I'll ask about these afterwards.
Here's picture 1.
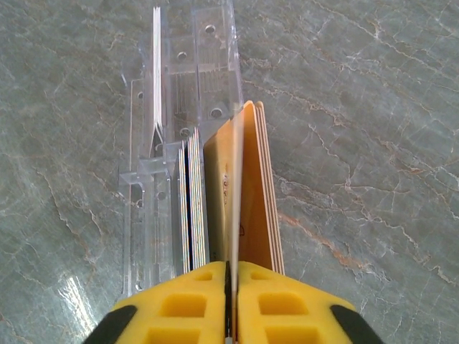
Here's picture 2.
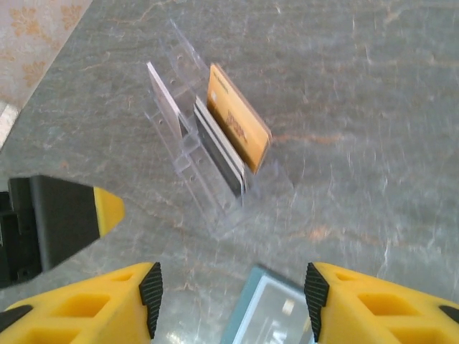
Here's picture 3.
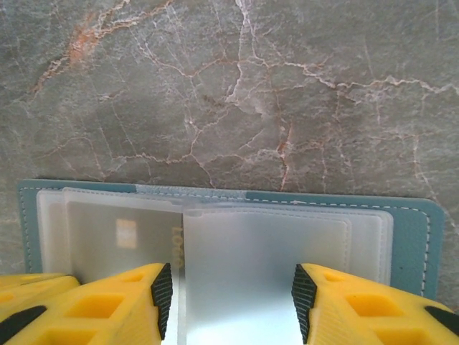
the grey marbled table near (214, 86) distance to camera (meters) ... 0.09
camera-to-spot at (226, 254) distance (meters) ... 0.10
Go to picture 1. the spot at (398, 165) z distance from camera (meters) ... 0.22
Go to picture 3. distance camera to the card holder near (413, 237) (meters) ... 0.08
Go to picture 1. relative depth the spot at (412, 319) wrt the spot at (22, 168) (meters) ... -0.06
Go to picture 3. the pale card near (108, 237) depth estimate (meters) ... 0.11
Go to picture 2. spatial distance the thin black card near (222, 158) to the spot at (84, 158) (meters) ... 0.28
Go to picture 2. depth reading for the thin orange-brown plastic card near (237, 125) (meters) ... 0.23
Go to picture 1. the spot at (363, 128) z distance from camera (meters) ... 0.23
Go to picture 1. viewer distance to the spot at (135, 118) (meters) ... 0.25
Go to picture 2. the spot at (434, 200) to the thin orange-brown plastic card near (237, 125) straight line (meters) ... 0.19
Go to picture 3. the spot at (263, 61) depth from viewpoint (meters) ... 0.09
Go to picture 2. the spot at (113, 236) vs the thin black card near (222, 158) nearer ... thin black card near (222, 158)
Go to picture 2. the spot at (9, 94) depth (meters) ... 0.53
